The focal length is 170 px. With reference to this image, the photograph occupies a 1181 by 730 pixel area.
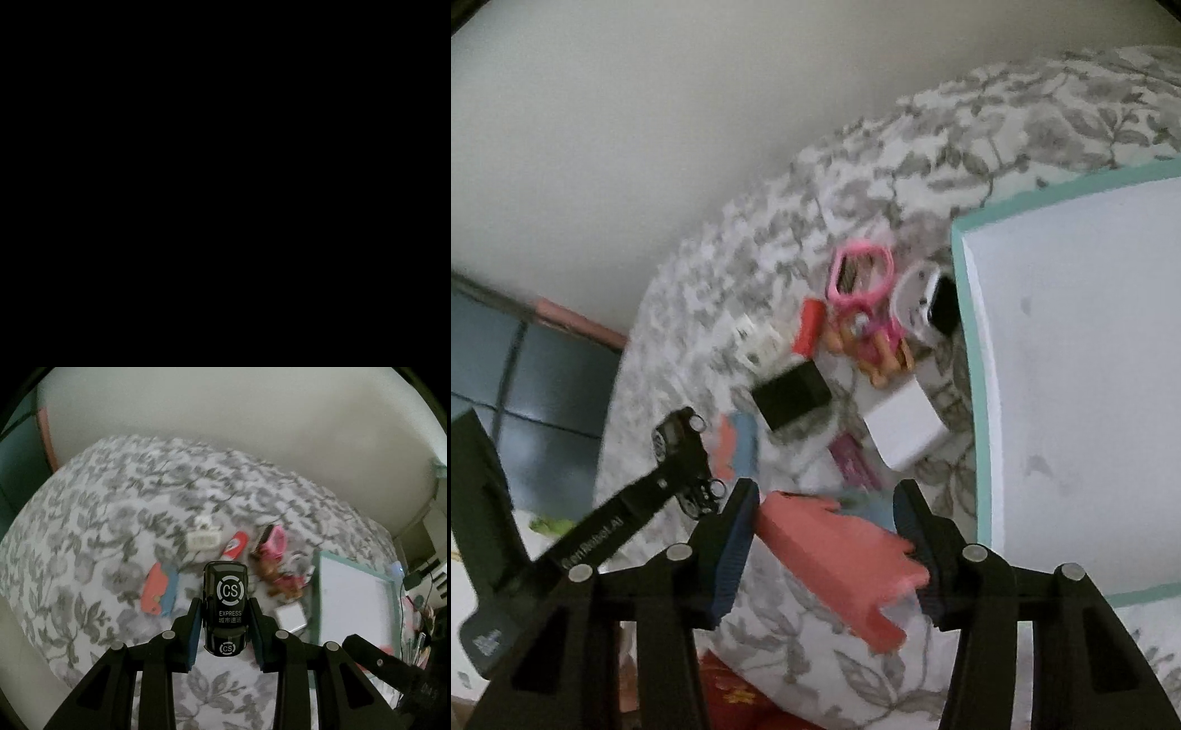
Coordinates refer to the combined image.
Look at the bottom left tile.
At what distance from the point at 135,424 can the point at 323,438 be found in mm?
683

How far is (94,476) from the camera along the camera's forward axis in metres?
0.336

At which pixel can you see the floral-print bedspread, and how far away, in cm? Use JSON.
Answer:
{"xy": [92, 535], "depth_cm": 25.2}

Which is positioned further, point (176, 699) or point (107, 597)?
point (107, 597)

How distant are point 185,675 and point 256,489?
38.8 cm

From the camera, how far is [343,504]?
1.400 ft

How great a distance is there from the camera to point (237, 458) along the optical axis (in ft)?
1.440

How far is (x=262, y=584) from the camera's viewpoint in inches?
10.23

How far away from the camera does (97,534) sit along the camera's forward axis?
0.254 meters

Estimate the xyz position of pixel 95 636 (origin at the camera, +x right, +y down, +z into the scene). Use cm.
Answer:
(-18.2, 11.1, 17.7)

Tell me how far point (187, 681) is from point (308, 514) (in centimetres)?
39.6

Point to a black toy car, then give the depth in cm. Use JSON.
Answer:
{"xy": [226, 607], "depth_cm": 10.8}

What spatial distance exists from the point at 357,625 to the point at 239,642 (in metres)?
0.290

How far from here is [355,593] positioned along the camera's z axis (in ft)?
0.900

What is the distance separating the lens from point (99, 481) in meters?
0.328

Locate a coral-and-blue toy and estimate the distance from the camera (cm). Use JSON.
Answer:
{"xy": [159, 590], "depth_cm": 21.1}

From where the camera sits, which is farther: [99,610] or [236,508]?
[236,508]

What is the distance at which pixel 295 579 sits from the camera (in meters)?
0.225

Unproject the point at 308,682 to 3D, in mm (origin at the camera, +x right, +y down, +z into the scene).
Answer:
(34, 49, 48)
